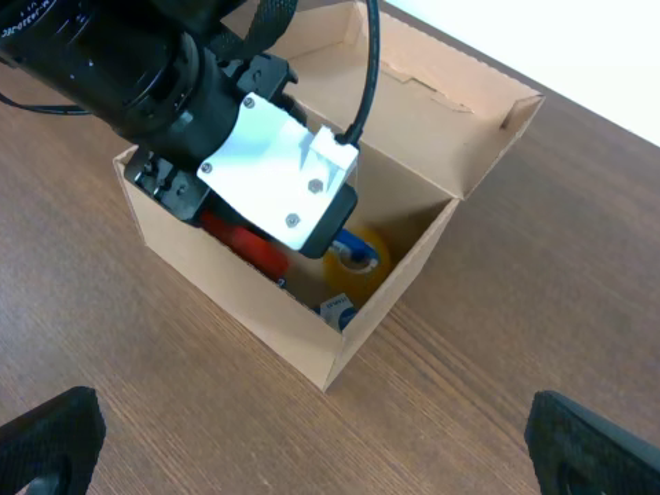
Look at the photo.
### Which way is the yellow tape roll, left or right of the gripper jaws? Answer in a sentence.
The side of the gripper that the yellow tape roll is on is the right.

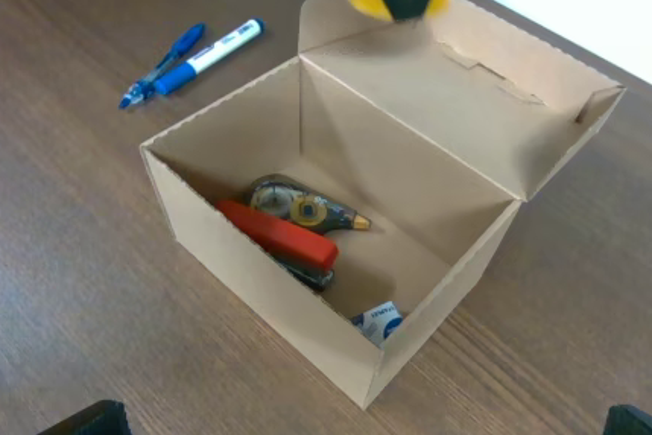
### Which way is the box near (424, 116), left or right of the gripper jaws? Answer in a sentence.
The side of the gripper that the box is on is the right.

